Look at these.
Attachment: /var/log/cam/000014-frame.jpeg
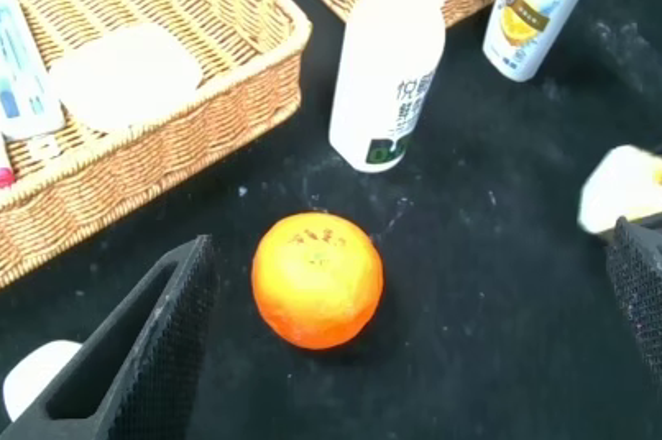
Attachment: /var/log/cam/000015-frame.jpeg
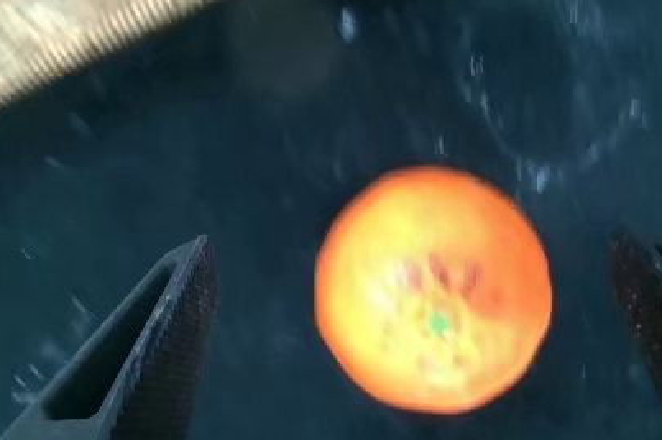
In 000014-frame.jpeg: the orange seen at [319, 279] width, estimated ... 6.9 cm
